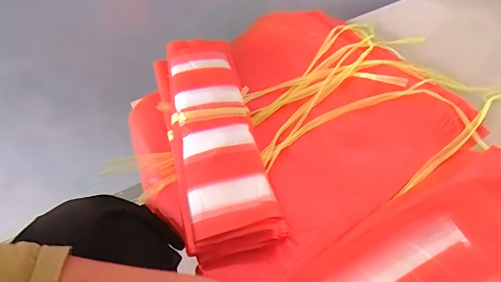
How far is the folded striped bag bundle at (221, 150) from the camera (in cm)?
48.7
